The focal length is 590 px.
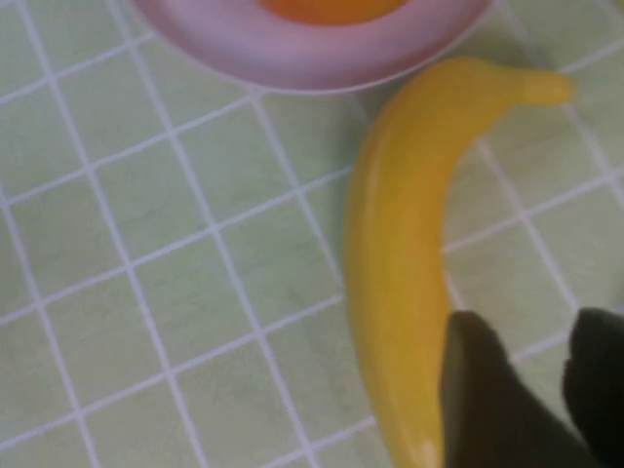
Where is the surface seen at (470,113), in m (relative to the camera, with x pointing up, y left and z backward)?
(0.051, -0.061, -0.226)

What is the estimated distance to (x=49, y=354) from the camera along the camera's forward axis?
25.7 cm

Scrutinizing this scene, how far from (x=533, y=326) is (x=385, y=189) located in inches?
3.29

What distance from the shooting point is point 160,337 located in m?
0.254

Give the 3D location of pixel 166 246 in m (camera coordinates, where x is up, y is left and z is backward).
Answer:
(0.000, 0.063, -0.261)

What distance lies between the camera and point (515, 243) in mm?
245

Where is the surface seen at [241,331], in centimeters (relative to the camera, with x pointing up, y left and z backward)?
(-3.6, 2.9, -25.0)

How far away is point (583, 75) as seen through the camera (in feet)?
0.841

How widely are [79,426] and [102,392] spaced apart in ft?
0.055

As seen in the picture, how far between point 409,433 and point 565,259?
98 millimetres

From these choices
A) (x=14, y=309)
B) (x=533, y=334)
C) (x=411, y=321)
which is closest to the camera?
(x=411, y=321)

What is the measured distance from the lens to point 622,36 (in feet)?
0.845

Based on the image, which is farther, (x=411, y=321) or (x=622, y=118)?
(x=622, y=118)

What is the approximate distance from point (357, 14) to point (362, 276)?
116 millimetres

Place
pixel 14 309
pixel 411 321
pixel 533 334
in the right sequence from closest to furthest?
pixel 411 321, pixel 533 334, pixel 14 309

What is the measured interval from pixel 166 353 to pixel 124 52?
0.467 ft

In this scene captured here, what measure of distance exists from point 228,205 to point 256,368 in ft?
0.236

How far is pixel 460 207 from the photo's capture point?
0.251m

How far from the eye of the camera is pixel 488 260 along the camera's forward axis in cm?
24.5

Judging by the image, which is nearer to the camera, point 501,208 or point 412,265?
point 412,265

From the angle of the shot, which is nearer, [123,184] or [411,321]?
[411,321]

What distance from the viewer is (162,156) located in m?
0.269

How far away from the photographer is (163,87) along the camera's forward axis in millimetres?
275
